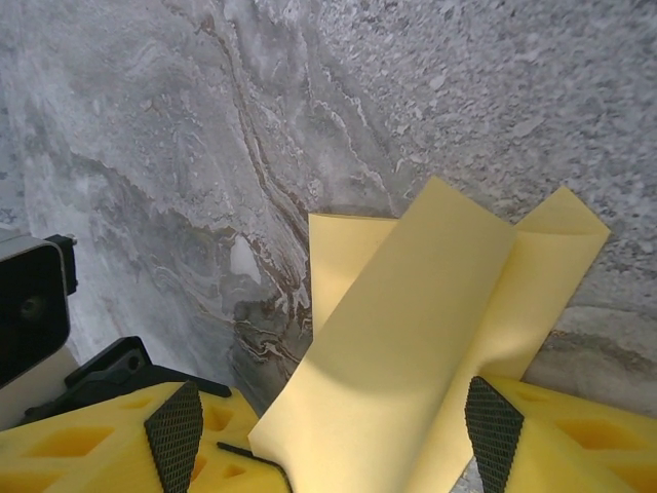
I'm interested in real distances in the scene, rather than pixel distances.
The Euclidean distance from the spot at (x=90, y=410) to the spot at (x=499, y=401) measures 78 millimetres.
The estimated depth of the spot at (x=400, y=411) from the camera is 94 millimetres.
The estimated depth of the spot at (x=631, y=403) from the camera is 74 millimetres.
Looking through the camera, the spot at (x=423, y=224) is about 93 millimetres away.
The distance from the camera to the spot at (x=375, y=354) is 95 millimetres.
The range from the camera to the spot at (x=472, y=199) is 89 millimetres.
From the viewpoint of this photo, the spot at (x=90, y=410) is 75 millimetres away.
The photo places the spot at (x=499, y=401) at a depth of 77 millimetres.
